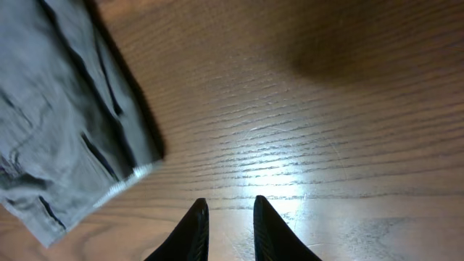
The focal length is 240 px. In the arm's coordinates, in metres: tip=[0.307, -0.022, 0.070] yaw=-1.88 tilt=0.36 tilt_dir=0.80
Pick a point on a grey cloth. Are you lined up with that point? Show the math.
Grey cloth: pixel (77, 148)
Going straight down, the gripper lands at: (267, 147)
Offset right in the picture ≈ -0.180 m
Offset up in the picture ≈ -0.020 m
Picture right, in the arm's axes = (cos(yaw), sin(yaw)) = (cos(-1.88), sin(-1.88)) = (-0.304, -0.953)
Picture up, in the arm's axes = (-sin(yaw), cos(yaw)) = (0.953, -0.304)
Move = offset right × picture right + offset up × picture up = -0.180 × (-0.304, -0.953) + (-0.020) × (0.953, -0.304) = (0.036, 0.178) m
Target = tip + move = (0.307, -0.022) + (0.036, 0.178) = (0.343, 0.156) m
Length of the move = √(0.036² + 0.178²) = 0.182 m
Lined up (within 0.02 m)? 0.182 ≥ 0.02, so no
